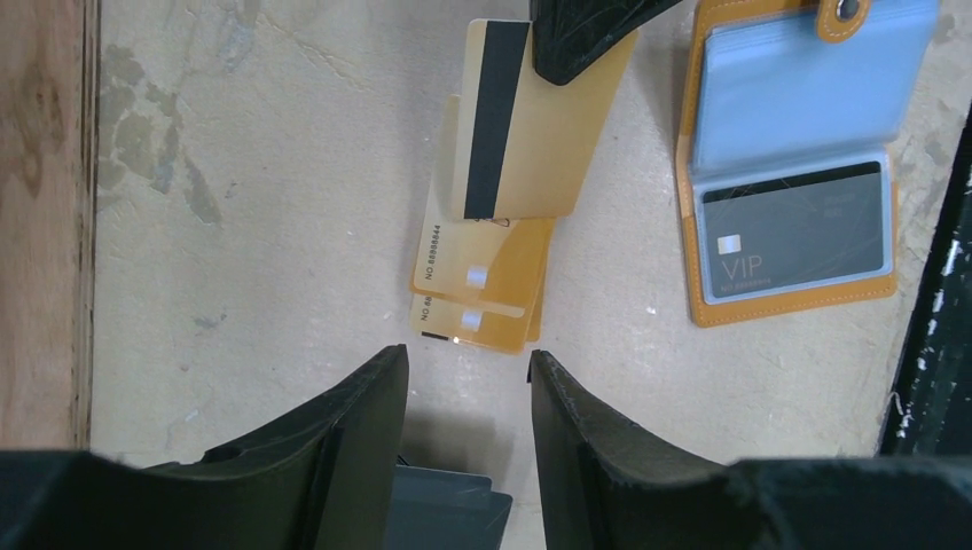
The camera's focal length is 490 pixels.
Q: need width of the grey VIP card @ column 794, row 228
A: 6 cm.
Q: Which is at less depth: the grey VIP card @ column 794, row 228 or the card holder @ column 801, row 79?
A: The card holder.
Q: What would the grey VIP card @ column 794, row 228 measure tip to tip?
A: 9 cm.
